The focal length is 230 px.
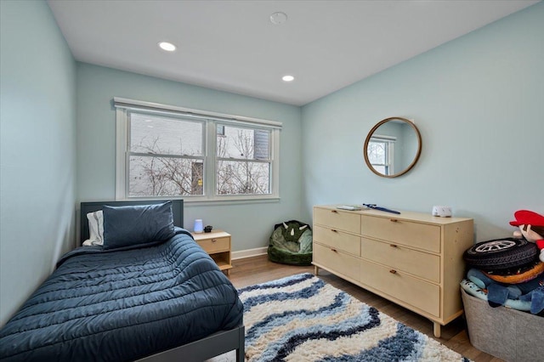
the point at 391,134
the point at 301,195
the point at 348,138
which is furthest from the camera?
the point at 301,195

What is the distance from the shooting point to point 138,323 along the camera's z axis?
45.2 inches

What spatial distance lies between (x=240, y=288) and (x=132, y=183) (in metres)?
1.88

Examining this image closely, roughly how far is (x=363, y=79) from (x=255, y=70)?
1.40 meters

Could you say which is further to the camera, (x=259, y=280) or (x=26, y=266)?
(x=259, y=280)

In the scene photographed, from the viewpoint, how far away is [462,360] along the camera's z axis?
1.55m

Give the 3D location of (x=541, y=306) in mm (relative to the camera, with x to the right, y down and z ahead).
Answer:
(1665, 776, 1451)

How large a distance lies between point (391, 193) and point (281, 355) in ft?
6.65

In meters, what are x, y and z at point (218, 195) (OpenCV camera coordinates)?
(-0.79, 0.22, 3.49)

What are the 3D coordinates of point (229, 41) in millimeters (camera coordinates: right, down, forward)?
(-410, -1335, 2238)

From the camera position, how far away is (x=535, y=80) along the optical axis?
174cm

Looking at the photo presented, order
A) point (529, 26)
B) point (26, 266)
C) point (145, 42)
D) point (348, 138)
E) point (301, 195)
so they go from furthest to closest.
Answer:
point (301, 195) > point (348, 138) > point (145, 42) > point (529, 26) > point (26, 266)

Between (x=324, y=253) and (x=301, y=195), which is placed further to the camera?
(x=301, y=195)

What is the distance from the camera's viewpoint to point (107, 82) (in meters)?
2.77

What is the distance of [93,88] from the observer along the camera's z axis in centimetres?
271

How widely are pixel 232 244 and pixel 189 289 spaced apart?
85.7 inches

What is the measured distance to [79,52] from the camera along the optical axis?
2.45 m

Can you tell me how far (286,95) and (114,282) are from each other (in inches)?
125

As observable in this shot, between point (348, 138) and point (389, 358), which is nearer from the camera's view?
point (389, 358)

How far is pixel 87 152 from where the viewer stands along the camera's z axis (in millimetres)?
2691

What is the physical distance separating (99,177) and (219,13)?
2248mm

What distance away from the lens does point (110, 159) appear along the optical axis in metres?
2.81

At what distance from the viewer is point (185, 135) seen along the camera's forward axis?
3287 mm
